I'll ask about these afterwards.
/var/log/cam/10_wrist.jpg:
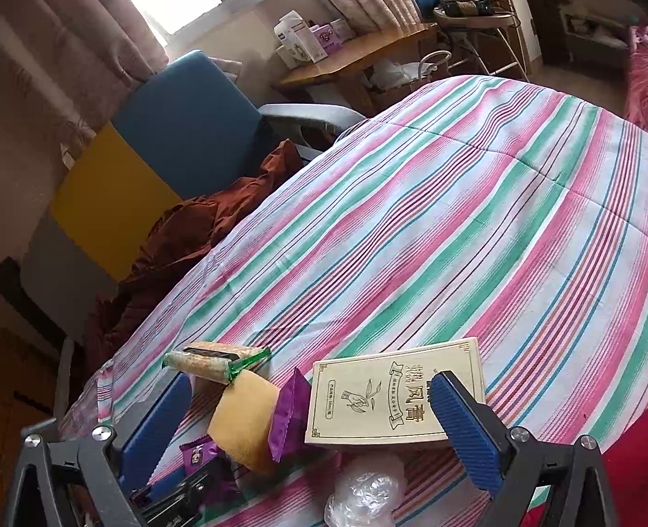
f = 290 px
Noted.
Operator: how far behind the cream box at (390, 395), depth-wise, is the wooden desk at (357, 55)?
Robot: around 587mm
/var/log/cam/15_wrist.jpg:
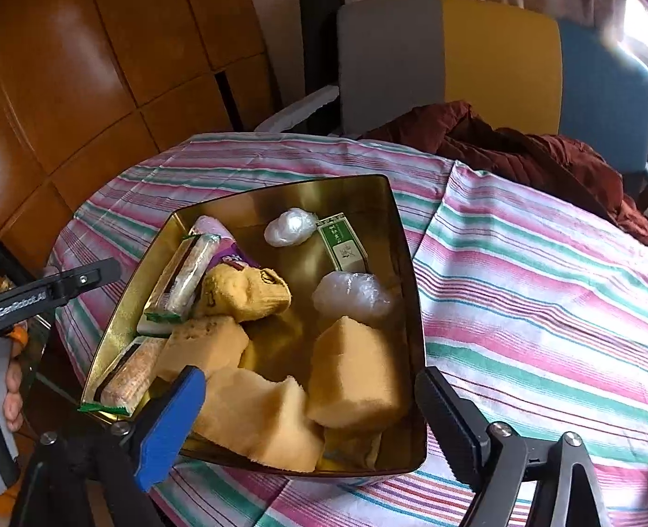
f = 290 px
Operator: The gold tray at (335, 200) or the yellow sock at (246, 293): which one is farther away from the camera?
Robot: the gold tray
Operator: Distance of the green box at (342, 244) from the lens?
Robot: around 260mm
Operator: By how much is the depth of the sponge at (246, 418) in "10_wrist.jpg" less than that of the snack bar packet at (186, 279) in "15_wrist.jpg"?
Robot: 71mm
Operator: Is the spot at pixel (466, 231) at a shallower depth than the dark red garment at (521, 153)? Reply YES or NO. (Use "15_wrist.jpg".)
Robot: YES
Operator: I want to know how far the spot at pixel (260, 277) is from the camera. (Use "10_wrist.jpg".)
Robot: around 321mm
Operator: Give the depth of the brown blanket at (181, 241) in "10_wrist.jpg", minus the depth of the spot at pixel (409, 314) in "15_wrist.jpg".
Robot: 305mm
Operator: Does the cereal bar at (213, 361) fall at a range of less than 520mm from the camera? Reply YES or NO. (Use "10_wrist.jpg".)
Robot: YES
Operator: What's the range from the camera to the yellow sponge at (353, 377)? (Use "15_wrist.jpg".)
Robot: around 148mm
